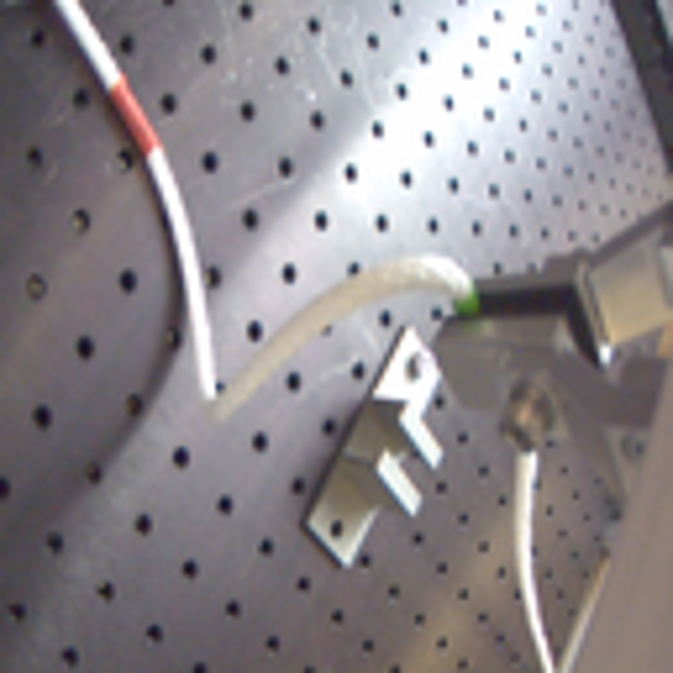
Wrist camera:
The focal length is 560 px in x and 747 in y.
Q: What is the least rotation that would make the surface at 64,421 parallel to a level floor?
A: 0 degrees
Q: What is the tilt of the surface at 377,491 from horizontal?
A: 85 degrees
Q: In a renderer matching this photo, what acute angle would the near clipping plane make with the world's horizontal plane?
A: 35 degrees
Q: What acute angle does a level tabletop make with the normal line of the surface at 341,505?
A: 89 degrees
